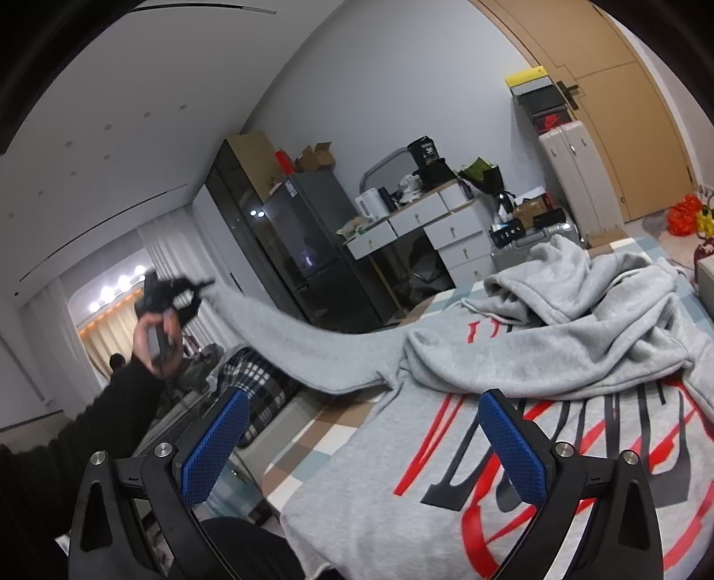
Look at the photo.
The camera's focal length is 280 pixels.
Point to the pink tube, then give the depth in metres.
I don't see a pink tube.
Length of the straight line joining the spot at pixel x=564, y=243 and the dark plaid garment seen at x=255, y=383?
0.632 m
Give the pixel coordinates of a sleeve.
x=303, y=343
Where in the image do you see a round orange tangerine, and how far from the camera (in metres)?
I can't spot any round orange tangerine.
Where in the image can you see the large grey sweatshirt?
x=454, y=461
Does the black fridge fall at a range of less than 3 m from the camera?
yes
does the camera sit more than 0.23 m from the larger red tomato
I'd need a view that shows the larger red tomato, and this one doesn't.
